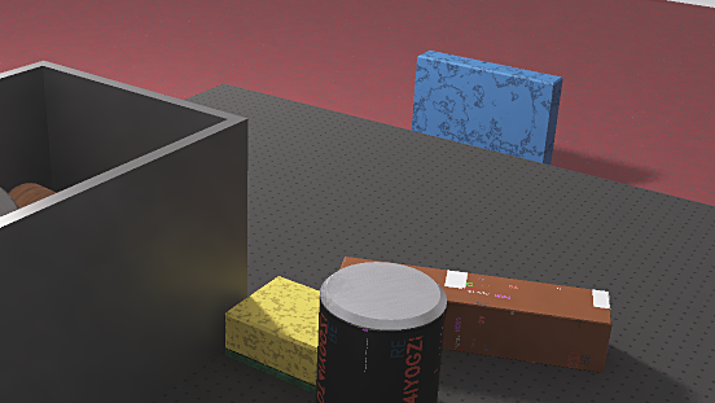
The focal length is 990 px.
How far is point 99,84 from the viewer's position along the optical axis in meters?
0.708

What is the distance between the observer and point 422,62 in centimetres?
272.4

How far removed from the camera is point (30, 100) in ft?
2.410

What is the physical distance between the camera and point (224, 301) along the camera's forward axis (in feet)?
2.259

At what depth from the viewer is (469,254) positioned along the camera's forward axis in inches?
33.84

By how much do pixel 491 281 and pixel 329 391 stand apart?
0.652 feet

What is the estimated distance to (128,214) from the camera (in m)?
0.578

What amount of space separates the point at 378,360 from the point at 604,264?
36.0cm

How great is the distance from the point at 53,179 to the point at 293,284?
0.216 metres

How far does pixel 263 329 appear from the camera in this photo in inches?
26.40

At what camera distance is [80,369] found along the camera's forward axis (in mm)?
578

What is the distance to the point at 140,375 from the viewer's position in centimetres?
62.9

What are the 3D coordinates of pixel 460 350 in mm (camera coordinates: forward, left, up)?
(722, -74, -107)

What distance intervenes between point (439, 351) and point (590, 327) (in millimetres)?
161

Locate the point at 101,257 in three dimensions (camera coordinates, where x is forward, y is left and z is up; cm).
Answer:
(56.7, 14.8, -3.2)

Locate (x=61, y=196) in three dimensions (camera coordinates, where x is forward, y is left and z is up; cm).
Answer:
(53.2, 16.1, 0.3)
